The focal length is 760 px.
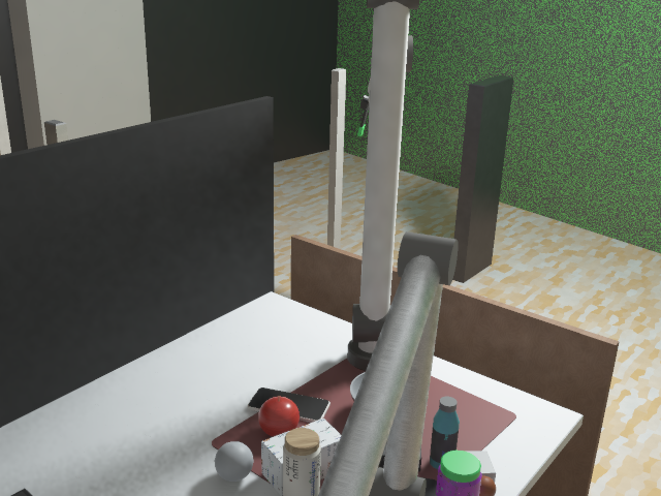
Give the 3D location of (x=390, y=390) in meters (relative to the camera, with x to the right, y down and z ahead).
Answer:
(0.065, 0.154, 0.818)

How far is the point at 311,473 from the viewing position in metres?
1.203

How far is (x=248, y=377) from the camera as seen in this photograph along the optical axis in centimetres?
160.7

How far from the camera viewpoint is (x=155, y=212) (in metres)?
1.593

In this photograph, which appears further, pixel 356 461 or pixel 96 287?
pixel 96 287

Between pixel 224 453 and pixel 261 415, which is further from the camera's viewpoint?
pixel 261 415

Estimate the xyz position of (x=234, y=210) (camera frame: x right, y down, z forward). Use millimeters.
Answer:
(-226, -89, 1788)

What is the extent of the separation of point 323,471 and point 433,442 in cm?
20.0

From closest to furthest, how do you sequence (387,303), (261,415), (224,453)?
(224,453) < (261,415) < (387,303)

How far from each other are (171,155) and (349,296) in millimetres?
617

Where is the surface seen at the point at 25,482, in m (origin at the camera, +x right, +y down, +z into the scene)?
(-0.522, 0.400, 1.294)

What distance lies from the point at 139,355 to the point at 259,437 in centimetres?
39.9

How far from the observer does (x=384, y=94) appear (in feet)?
4.603

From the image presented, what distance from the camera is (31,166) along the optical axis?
4.385 ft

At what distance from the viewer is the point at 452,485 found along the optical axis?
3.790 feet

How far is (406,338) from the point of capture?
0.869 metres

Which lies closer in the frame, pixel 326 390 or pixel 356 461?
pixel 356 461

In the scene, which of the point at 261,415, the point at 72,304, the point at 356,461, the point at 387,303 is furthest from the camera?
the point at 387,303

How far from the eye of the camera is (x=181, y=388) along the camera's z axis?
5.134ft

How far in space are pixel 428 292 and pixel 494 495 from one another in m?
0.522

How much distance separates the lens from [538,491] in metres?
1.765

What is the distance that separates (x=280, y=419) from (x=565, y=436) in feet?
1.800

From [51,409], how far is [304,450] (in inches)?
23.25
